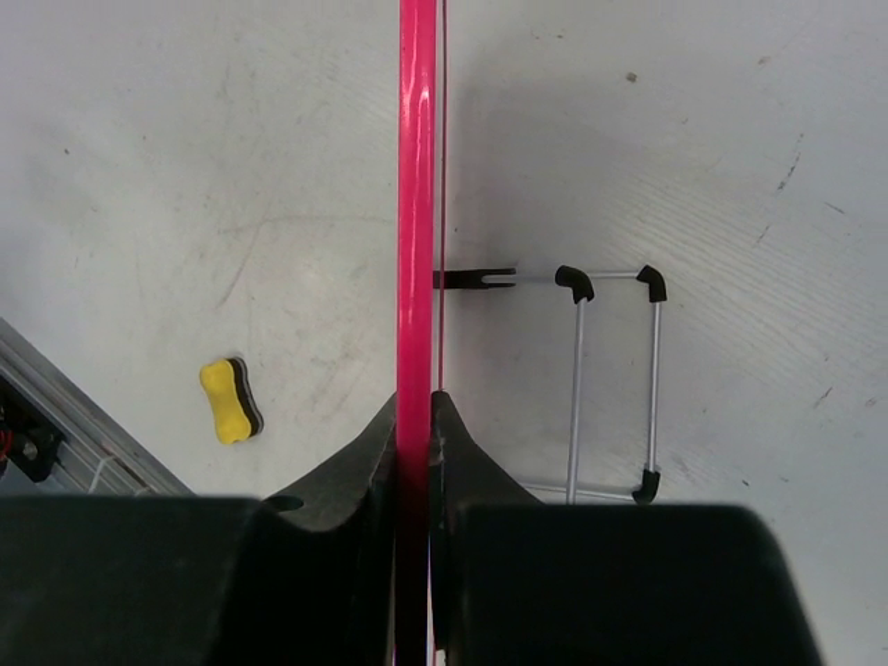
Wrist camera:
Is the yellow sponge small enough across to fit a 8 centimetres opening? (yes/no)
Yes
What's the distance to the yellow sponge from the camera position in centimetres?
It's roughly 46.4 centimetres from the lens.
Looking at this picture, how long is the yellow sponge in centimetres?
Around 7.0 centimetres long.
